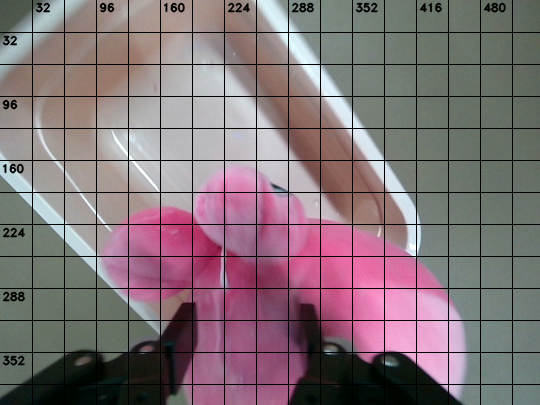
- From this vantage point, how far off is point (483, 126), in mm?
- Approximately 402 mm.
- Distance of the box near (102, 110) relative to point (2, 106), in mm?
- Approximately 89 mm.
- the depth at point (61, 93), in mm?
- Approximately 344 mm.
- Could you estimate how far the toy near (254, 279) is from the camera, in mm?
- Approximately 164 mm.
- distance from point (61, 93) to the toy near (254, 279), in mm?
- Approximately 321 mm.
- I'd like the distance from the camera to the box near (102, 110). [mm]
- Approximately 366 mm.
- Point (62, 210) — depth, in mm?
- Approximately 288 mm.
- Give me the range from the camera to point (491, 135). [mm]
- Approximately 405 mm.
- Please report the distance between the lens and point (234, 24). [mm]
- Approximately 354 mm.
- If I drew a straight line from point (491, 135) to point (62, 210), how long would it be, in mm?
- Approximately 485 mm.
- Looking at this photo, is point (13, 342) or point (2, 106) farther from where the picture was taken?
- Point (13, 342).
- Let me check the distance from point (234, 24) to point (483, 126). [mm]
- Approximately 323 mm.
